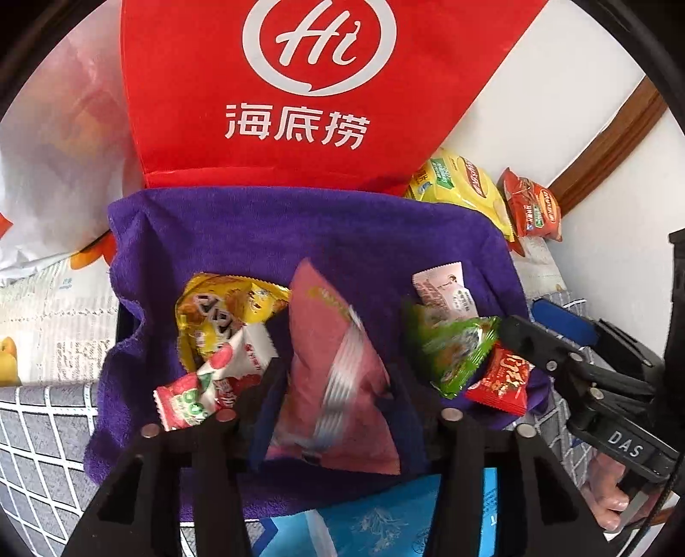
Between the spot at pixel (245, 166) and the spot at pixel (538, 264), the greater distance from the camera belongs to the spot at pixel (538, 264).
Comparing how far the spot at pixel (336, 253) and the spot at pixel (179, 464) are from the camera, the farther is the spot at pixel (336, 253).
From the viewpoint of this photo, the spot at pixel (489, 101) is 0.23m away.
Relative to the camera, the spot at pixel (430, 254) sits at a depth of 0.24m.
The range from the camera to the spot at pixel (475, 382) is 0.19m.
